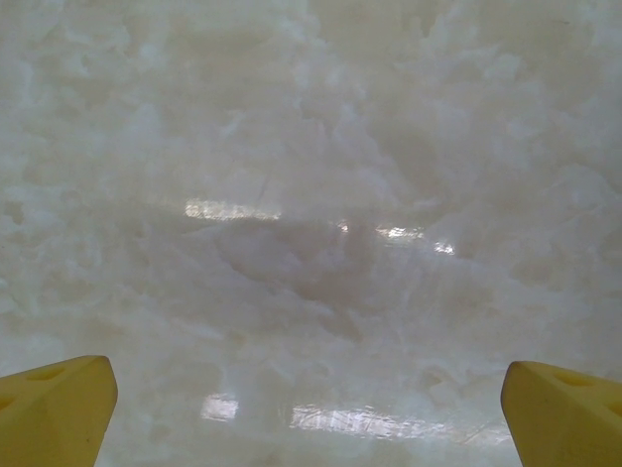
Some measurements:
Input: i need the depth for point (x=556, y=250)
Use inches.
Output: approximately 9.1 in
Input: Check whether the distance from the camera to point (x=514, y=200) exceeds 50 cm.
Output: no
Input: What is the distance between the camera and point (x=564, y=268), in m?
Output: approximately 0.232 m
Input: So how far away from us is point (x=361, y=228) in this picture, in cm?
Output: approximately 22.6 cm
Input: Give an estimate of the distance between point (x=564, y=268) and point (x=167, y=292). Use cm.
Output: approximately 23.6 cm
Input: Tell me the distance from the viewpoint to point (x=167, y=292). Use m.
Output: approximately 0.229 m
